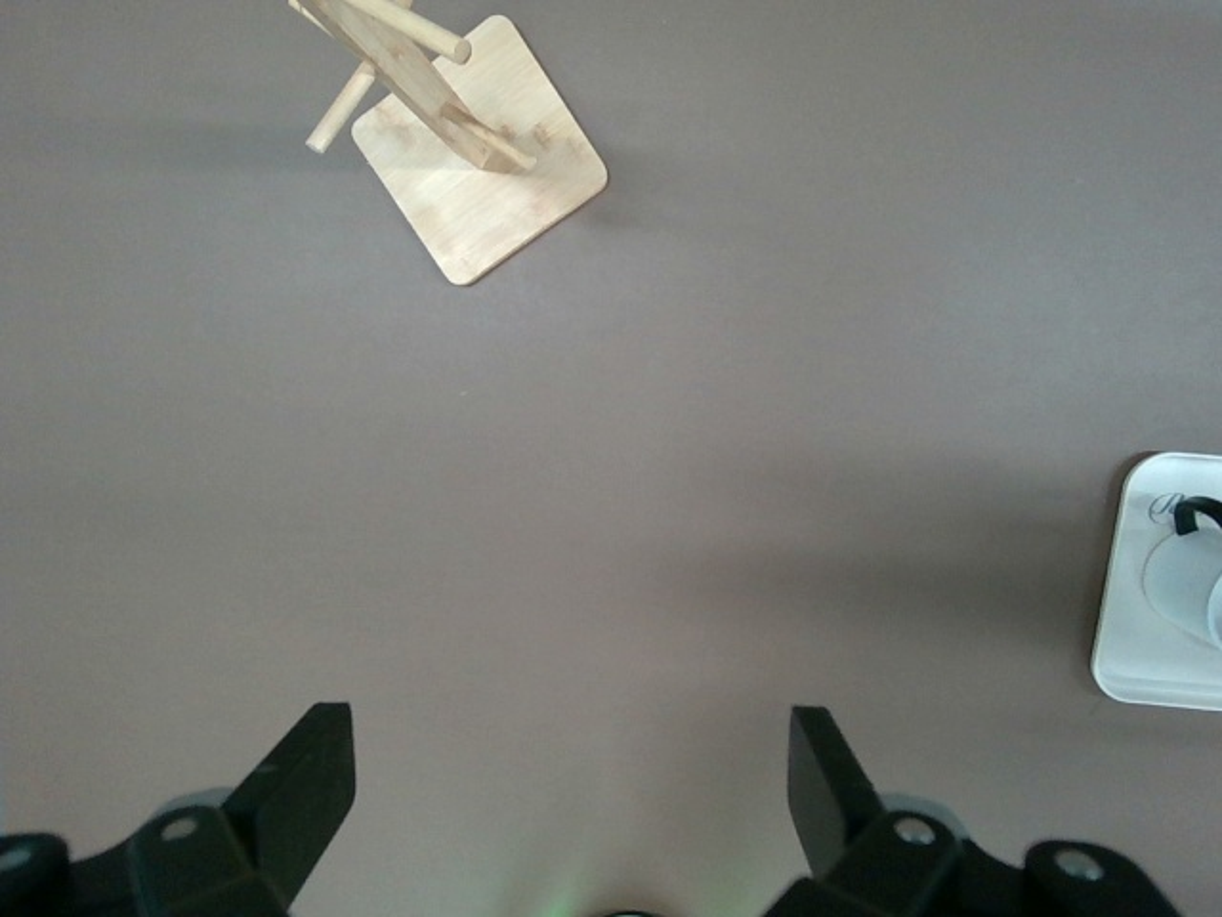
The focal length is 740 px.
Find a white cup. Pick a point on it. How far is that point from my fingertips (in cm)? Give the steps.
Where the fingertips would meet: pixel (570, 746), depth ≈ 16.4 cm
White cup: pixel (1180, 577), depth ≈ 58.6 cm
Forward = object depth − fingertip depth = 58.6 − 16.4 = 42.2 cm
Right of the fingertips ≈ 46.1 cm
Down from the fingertips ≈ 2.7 cm
Distance = √(forward² + right² + down²) = √(42.2² + 46.1² + 2.7²) = 62.6 cm
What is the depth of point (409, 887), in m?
0.72
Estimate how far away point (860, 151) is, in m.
0.60
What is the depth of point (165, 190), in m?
0.64
